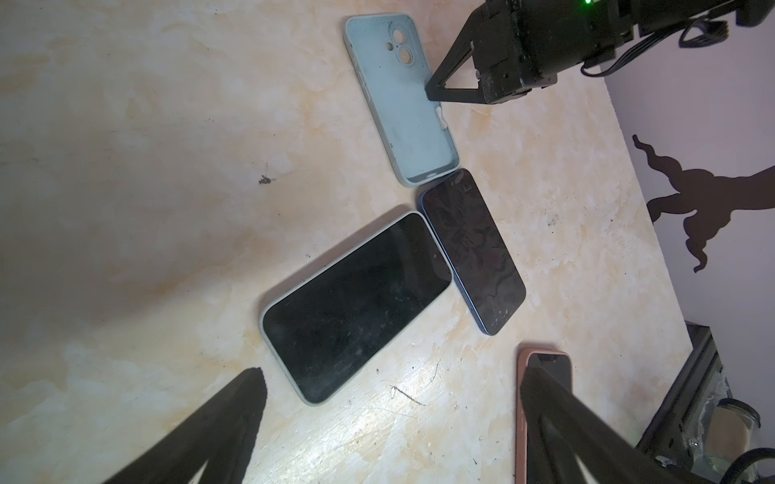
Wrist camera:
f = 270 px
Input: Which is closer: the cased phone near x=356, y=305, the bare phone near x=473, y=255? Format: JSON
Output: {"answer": "cased phone"}
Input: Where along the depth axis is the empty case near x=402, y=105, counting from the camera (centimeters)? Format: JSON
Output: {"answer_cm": 26.1}
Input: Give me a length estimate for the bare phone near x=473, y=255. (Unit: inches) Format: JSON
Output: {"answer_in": 5.8}
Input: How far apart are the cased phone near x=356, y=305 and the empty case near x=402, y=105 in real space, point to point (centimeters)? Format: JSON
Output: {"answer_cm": 17.9}
